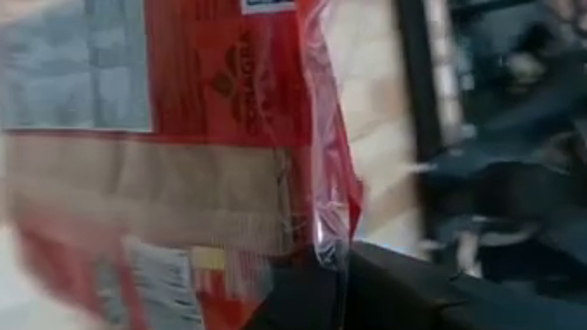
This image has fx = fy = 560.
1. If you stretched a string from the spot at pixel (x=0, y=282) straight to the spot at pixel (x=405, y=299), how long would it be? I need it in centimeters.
Approximately 31.1 centimeters.
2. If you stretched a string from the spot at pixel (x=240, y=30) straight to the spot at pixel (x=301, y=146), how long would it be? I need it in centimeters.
Approximately 3.0 centimeters.
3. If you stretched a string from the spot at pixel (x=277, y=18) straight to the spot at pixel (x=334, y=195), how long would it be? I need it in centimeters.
Approximately 3.7 centimeters.
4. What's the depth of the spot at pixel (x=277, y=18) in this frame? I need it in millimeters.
Estimated at 112 millimeters.
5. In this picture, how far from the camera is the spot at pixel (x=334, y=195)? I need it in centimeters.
That's 10.6 centimeters.
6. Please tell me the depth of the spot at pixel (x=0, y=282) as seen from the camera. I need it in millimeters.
Looks like 320 millimeters.
